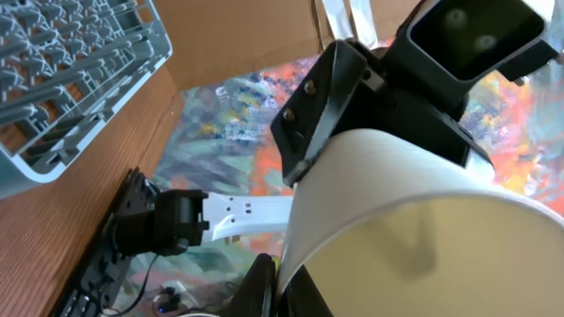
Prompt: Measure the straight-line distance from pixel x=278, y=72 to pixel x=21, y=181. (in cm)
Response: approx. 71.7 cm

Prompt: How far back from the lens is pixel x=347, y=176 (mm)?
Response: approx. 87 mm

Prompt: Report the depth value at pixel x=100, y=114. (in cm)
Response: approx. 41.2 cm

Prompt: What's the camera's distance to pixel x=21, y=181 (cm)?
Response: approx. 27.3 cm

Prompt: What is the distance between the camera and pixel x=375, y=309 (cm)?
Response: approx. 11.8 cm

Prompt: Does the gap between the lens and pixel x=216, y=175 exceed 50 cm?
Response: yes

